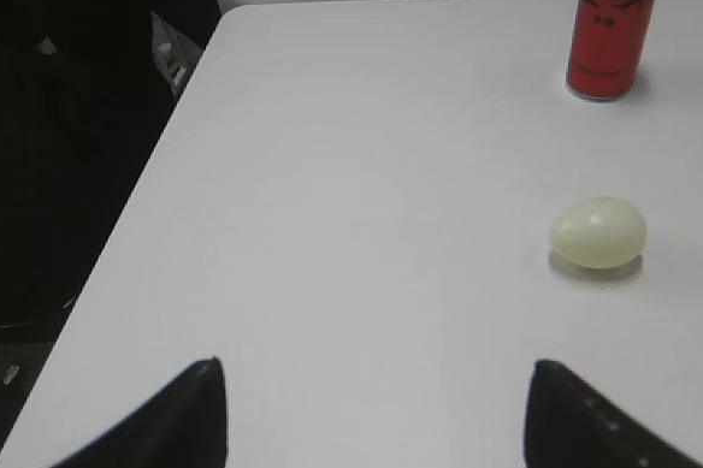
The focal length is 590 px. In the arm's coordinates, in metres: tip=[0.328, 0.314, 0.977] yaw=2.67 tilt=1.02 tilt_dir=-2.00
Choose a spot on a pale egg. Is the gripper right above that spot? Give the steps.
Pale egg: at (597, 232)
Where the gripper would land: below the image
Gap right in the image ≈ 0.124 m
Gap up in the image ≈ 0.175 m
Image right, in the arm's axes = (cos(yaw), sin(yaw)) = (cos(2.67), sin(2.67)) = (-0.891, 0.454)
Image up, in the arm's axes = (-sin(yaw), cos(yaw)) = (-0.454, -0.891)
Move = gap right × image right + gap up × image up = 0.124 × (-0.891, 0.454) + 0.175 × (-0.454, -0.891) = (-0.190, -0.100) m
Goal = tip + move = (0.328, 0.314) + (-0.190, -0.100) = (0.138, 0.214) m
Distance to move = √((-0.190)² + (-0.100)²) = 0.215 m
Lined up (within 0.02 m)? 0.215 ≥ 0.02, so no
